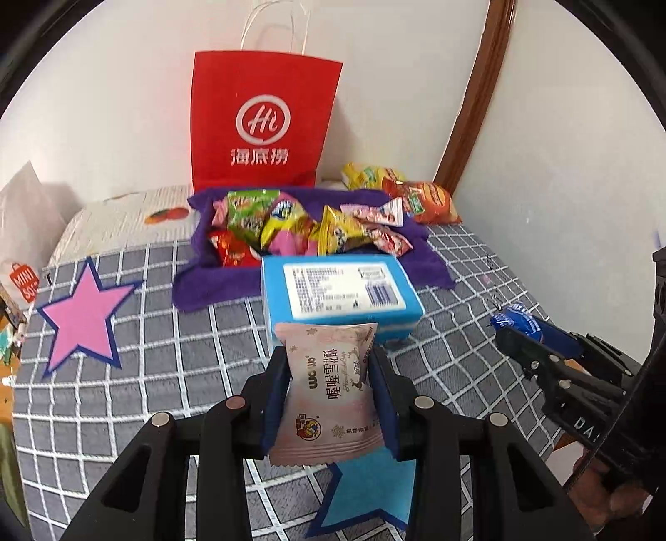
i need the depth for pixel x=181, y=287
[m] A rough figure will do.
0.25 metres
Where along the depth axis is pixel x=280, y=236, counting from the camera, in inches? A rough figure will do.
12 inches
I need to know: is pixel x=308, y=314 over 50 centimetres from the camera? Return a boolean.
False
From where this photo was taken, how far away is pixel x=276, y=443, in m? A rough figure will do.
0.09 metres
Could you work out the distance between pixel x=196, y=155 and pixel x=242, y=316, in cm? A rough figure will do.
27 centimetres
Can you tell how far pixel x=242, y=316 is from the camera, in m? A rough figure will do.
0.27 metres
